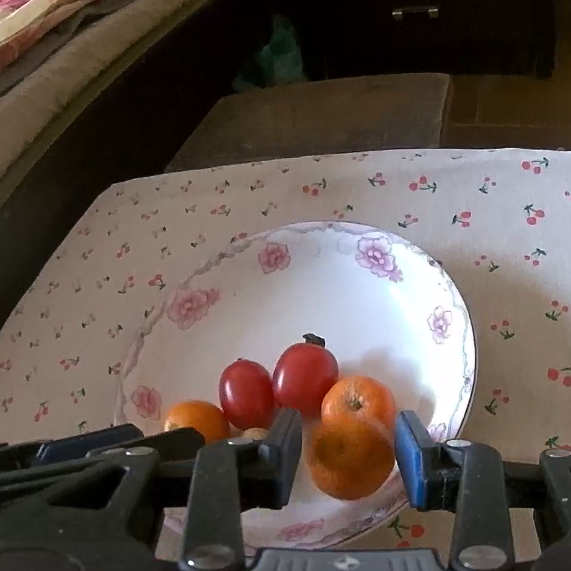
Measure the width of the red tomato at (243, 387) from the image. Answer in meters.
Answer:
approx. 0.027 m
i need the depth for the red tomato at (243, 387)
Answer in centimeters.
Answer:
approx. 21.8 cm
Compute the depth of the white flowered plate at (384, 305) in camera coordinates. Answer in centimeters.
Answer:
approx. 25.1 cm
